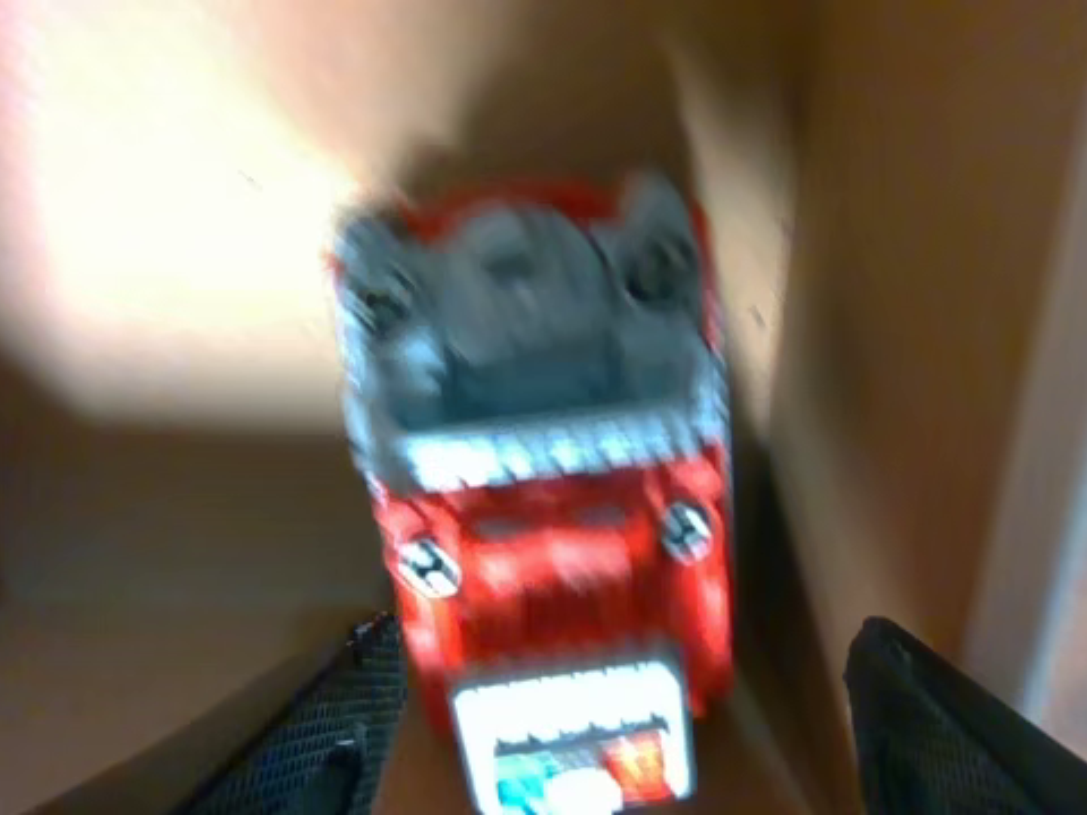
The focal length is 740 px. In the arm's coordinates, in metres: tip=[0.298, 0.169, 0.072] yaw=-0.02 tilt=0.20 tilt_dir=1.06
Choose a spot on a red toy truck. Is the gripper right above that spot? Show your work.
Red toy truck: at (546, 544)
Spot straight below the gripper: (605, 595)
Gap right in the picture: about -0.009 m
Gap up in the picture: about 0.009 m
Picture right, in the arm's axes = (cos(yaw), sin(yaw)) = (cos(-0.02), sin(-0.02)) = (1.000, -0.020)
Picture up, in the arm's axes = (-sin(yaw), cos(yaw)) = (0.020, 1.000)
Move = gap right * picture right + gap up * picture up = -0.009 * (1.000, -0.020) + 0.009 * (0.020, 1.000) = (-0.009, 0.009) m
New position = tip + move = (0.298, 0.169) + (-0.009, 0.009) = (0.289, 0.178) m
Length of the move = sqrt((-0.009)^2 + 0.009^2) = 0.013 m
Lined up (within 0.02 m)? 0.013 < 0.02, so yes
